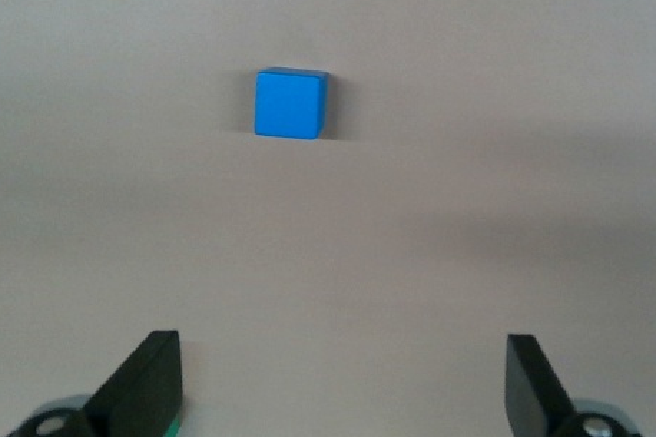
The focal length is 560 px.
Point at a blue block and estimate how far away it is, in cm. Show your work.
Position in the image: (288, 93)
Endpoints: (255, 100), (323, 105)
Size in pixels = √((323 - 255)² + (105 - 100)²) = 68 px
Real size ≈ 5.2 cm
Distance from the camera = focal length · real size / size in pixels = 560 · 5.2 / 68 = 42.8 cm
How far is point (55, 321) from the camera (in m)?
0.524
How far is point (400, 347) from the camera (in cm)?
52.4
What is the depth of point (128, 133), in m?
0.481
